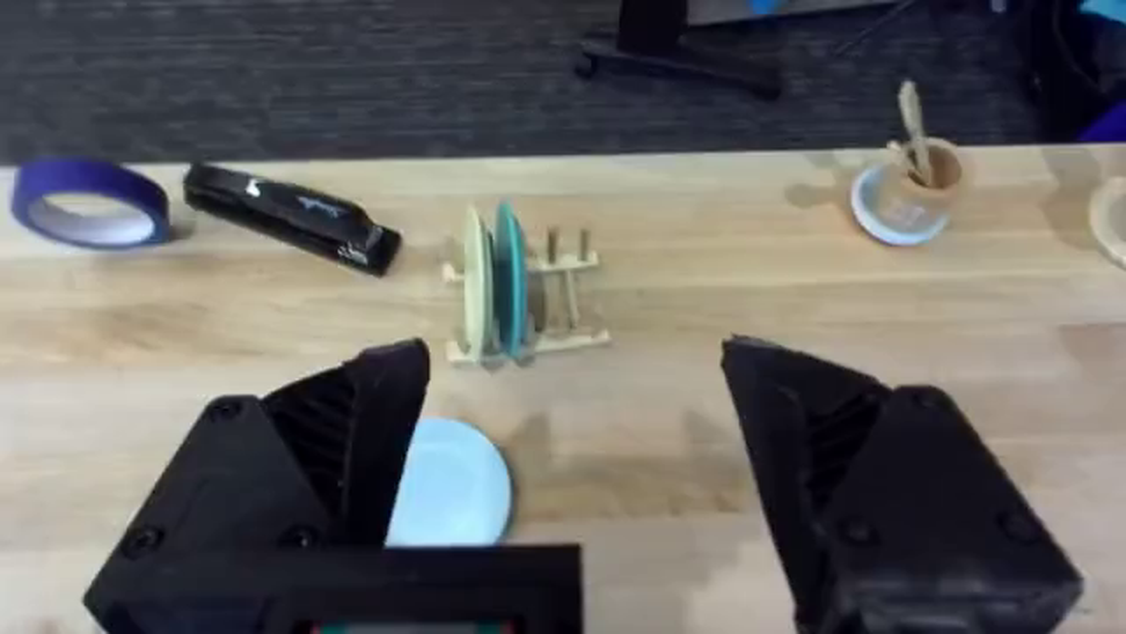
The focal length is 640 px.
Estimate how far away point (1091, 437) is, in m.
0.506
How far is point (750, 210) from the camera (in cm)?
56.8
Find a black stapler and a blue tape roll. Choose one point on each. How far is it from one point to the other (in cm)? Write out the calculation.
Black stapler: at (314, 221), depth: about 48.7 cm
Blue tape roll: at (83, 176), depth: about 45.2 cm
Gap in the image plane: about 15.1 cm
Depth gap = 48.7 - 45.2 = 3.5 cm
Straight-line distance = sqrt(gap in the image plane^2 + depth gap^2) = sqrt(15.1^2 + 3.5^2) = 15.5 cm
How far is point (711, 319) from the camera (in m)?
0.530
